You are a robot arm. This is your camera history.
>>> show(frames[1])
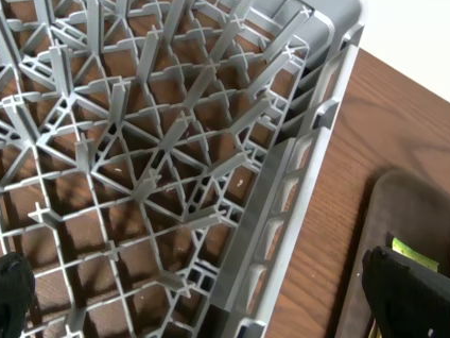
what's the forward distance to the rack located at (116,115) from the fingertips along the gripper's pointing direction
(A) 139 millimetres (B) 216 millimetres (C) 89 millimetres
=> (B) 216 millimetres
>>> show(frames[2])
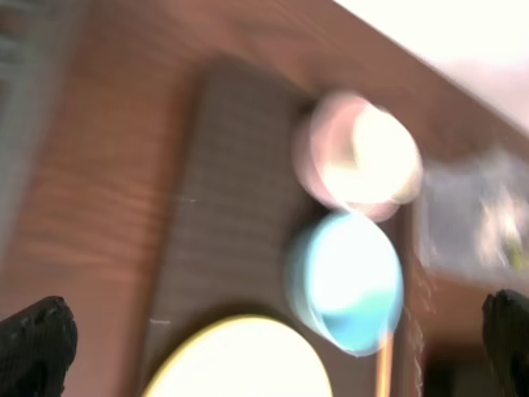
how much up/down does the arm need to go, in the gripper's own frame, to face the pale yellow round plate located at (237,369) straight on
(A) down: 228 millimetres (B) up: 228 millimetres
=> (A) down: 228 millimetres
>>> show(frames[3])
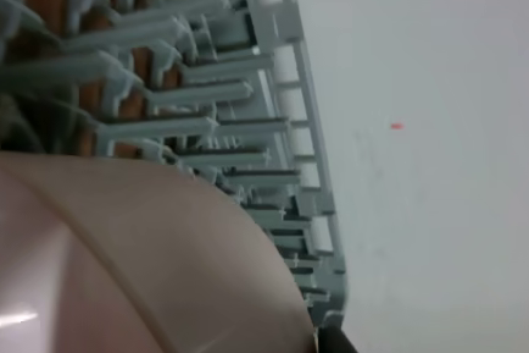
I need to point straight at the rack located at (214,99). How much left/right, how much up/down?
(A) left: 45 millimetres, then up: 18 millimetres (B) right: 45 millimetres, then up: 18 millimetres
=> (A) left: 45 millimetres, then up: 18 millimetres
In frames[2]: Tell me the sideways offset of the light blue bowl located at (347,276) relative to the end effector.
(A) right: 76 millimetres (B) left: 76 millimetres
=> (A) right: 76 millimetres
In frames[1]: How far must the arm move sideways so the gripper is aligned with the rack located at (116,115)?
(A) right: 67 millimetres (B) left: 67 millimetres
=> (B) left: 67 millimetres
